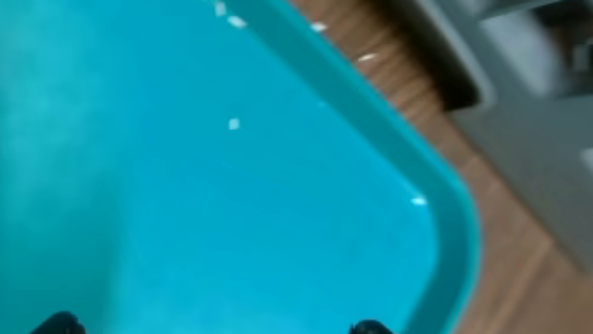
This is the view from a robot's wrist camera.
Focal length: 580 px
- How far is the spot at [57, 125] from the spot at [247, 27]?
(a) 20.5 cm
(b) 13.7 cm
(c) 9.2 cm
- (c)
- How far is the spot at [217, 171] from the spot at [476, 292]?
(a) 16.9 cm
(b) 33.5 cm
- (a)
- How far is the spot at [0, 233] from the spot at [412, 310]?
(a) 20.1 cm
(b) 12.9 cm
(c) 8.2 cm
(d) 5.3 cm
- (a)
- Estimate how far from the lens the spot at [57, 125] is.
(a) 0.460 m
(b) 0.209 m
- (b)
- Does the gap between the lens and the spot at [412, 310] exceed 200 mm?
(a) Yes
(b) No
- (a)
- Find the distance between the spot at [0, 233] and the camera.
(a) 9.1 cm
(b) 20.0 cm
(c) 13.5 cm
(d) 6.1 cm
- (b)
